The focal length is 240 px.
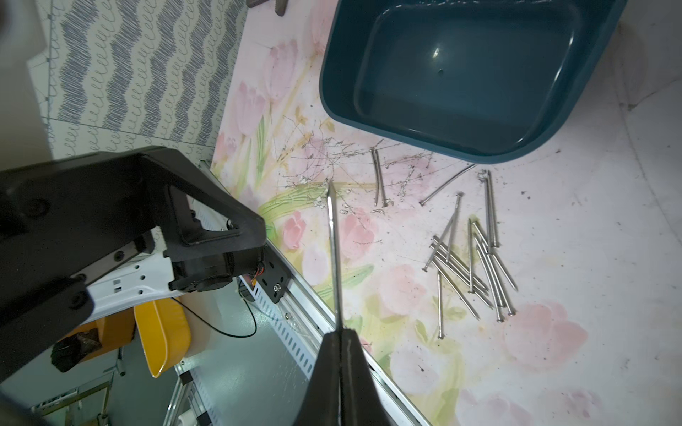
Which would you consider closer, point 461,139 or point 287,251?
point 461,139

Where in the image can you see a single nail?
(333, 251)

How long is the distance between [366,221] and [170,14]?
51.4cm

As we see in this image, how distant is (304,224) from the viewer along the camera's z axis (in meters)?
0.41

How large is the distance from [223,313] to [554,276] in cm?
61.4

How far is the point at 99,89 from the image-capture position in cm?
43.1

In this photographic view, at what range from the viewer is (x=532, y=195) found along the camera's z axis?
0.23 m

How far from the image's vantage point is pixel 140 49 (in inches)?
17.38

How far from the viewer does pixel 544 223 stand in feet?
0.74

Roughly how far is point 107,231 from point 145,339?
0.80 m

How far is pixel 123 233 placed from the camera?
5.44 inches

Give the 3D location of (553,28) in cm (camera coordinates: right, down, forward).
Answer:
(19.5, -15.1, 21.4)

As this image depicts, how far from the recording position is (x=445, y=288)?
0.28 metres

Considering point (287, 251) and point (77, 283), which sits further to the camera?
point (287, 251)

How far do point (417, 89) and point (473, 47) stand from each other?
0.213 ft

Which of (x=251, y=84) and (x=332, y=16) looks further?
(x=251, y=84)

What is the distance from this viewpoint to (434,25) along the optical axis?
0.27 m

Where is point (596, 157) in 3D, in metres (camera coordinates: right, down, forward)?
(0.221, -0.040, 0.204)
